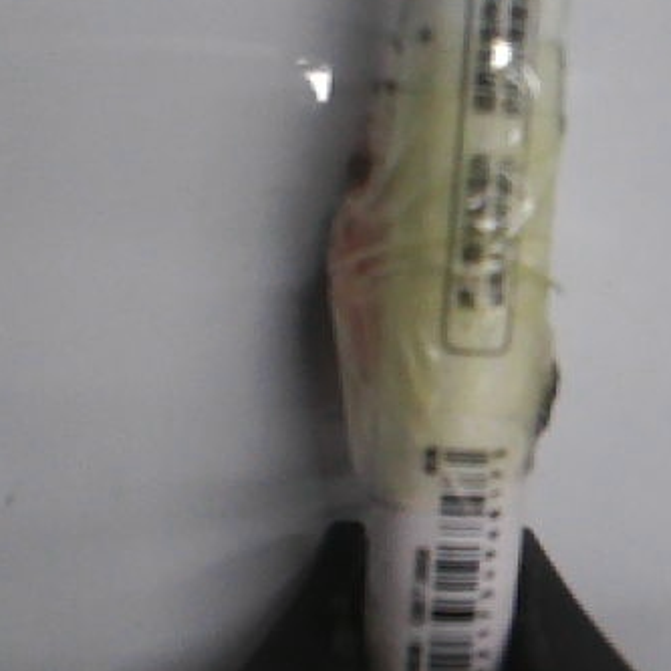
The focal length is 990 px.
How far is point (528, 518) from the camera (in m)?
0.126
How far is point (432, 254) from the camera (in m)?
0.082
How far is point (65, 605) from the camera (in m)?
0.113
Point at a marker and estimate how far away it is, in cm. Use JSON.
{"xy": [442, 234], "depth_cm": 8.2}
